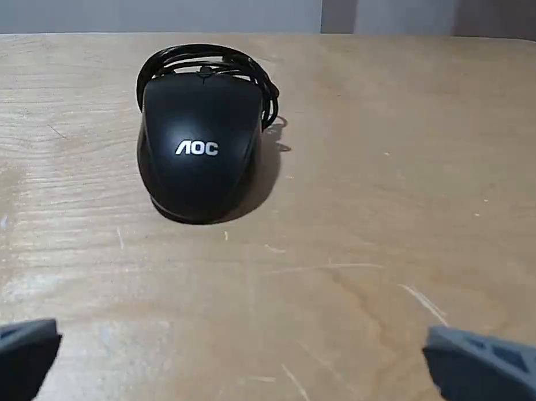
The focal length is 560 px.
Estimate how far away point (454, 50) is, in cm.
54.3
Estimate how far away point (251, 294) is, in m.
0.191
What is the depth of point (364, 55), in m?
0.517
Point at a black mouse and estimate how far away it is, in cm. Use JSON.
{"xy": [210, 99], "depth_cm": 25.2}
